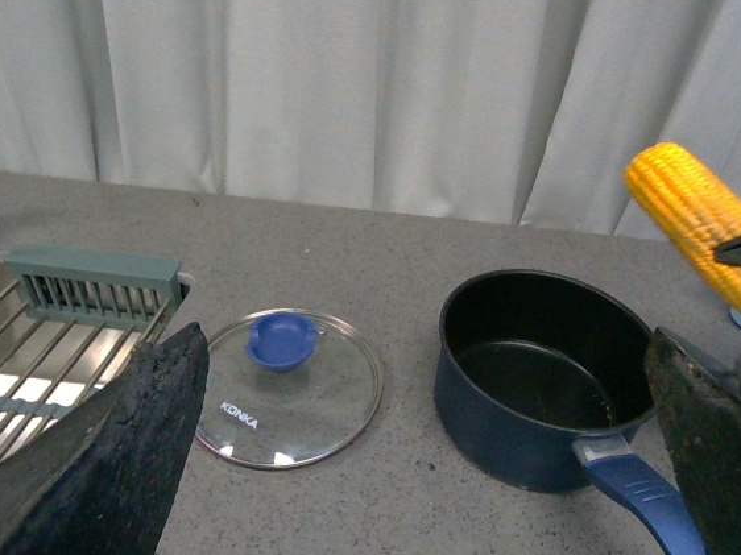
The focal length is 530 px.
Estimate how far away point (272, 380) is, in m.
0.461
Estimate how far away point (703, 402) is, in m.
0.082
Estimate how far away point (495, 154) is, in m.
0.651
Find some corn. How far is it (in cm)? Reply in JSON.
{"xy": [695, 208], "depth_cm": 28.3}
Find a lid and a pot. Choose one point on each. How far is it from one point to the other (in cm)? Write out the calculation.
Lid: at (293, 393), depth ≈ 45.0 cm
Pot: at (542, 397), depth ≈ 45.6 cm
Offset across the image ≈ 21.6 cm
Depth offset = 45.6 - 45.0 = 0.6 cm
Total distance = sqrt(offset across the image^2 + depth offset^2) = sqrt(21.6^2 + 0.6^2) = 21.6 cm
